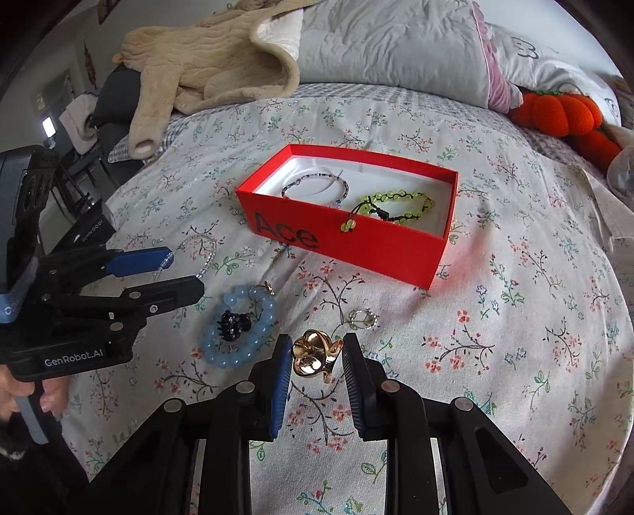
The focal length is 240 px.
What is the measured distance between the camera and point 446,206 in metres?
0.168

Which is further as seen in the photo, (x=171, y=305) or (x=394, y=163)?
(x=394, y=163)

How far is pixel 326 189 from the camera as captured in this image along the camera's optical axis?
8.50 inches

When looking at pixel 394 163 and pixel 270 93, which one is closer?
pixel 394 163

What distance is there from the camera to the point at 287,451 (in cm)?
12.3

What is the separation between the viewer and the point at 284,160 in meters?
0.240

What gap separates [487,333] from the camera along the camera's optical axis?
0.151 m

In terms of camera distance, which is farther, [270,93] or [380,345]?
[270,93]

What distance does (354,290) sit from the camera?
18.5 centimetres

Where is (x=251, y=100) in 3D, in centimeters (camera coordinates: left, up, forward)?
(15.3, 41.1, 43.8)

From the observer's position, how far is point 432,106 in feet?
1.214

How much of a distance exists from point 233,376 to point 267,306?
6.1cm

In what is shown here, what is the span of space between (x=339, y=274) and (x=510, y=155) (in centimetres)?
37.6

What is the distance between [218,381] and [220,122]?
57.8cm

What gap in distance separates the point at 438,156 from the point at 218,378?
1.323ft

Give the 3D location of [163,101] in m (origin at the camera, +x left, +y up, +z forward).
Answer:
(0.563, 0.648, 0.576)

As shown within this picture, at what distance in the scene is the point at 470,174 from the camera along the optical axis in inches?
11.23

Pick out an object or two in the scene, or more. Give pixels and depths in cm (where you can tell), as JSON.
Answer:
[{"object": "bedspread", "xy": [515, 317], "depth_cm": 15.3}, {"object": "gold ring", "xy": [314, 353]}, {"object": "red box", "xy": [349, 241], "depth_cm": 18.1}]
